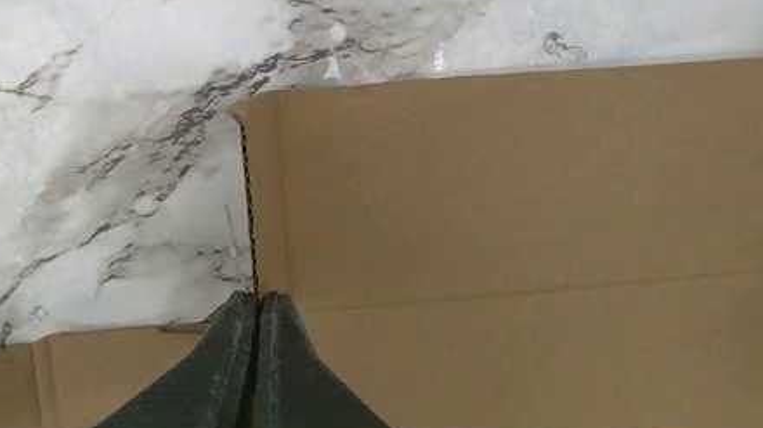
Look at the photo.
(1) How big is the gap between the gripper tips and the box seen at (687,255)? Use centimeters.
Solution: 12.6
